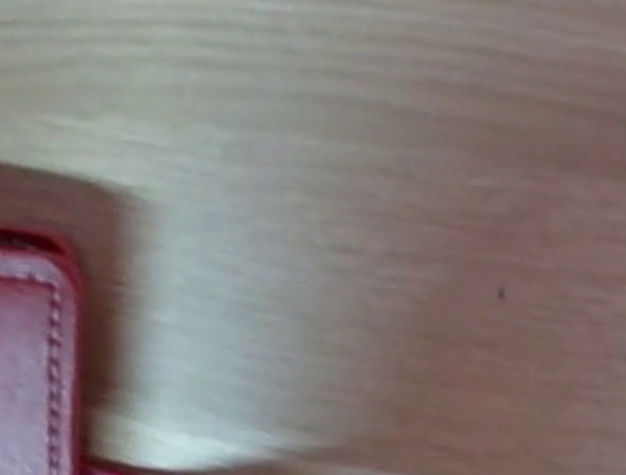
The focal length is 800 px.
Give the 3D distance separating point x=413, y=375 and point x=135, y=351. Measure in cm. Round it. 4 cm.
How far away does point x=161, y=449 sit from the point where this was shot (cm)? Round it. 13 cm.
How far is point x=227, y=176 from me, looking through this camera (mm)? 116 mm.
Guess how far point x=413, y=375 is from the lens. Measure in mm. 115 mm.
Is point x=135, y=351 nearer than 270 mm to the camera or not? Yes.
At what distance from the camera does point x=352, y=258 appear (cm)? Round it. 11 cm.
